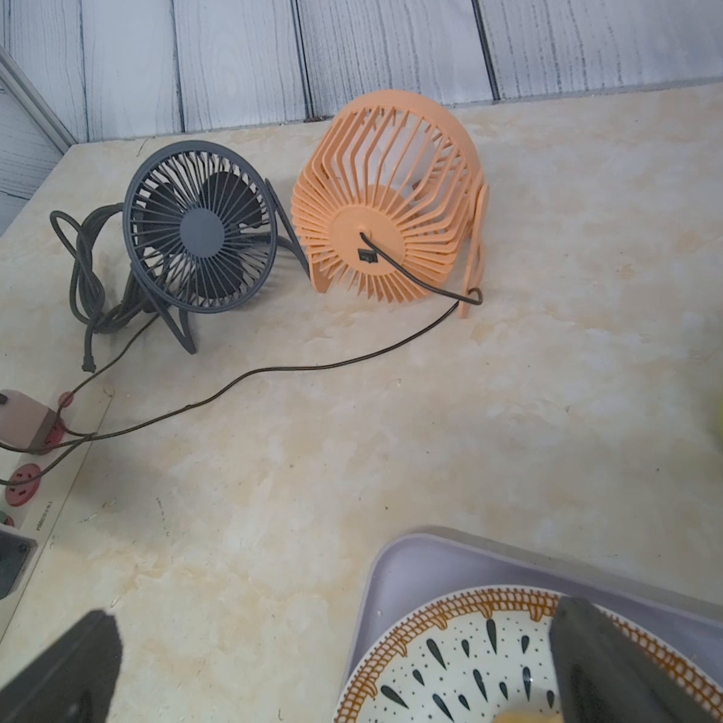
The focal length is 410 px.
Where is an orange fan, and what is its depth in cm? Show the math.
Pixel: (393, 184)
Endpoints: (294, 190), (485, 199)
Size in pixels = √((485 − 294)² + (199 − 190)²) = 191 px
True size ≈ 14.3 cm
Distance from the camera = focal length × true size ÷ size in pixels = 410 × 14.3 ÷ 191 = 30.7 cm
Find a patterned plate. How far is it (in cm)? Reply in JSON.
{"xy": [461, 664], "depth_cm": 21.7}
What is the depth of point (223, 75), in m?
0.531
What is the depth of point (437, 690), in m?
0.217
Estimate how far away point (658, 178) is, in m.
0.329
